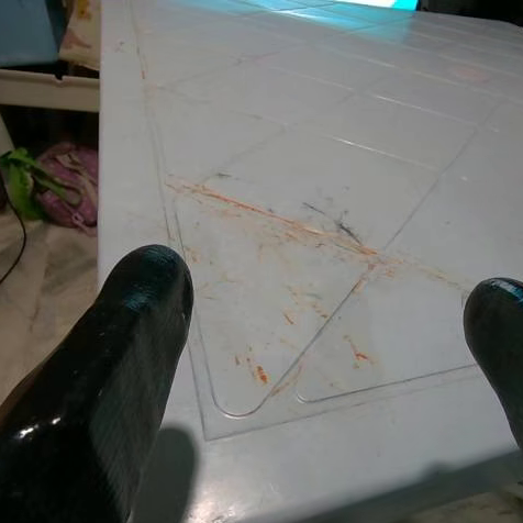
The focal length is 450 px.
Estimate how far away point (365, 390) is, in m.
0.160
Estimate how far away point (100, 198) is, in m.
0.227
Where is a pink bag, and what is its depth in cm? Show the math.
Position in the image: (69, 164)
Edges: (65, 225), (69, 143)
Size in the image = √((69 - 65)² + (225 - 143)²) = 82 px
Real size ≈ 21.7 cm
Distance from the camera = focal length × real size / size in the image = 450 × 21.7 / 82 = 119.1 cm
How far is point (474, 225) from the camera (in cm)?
25.4
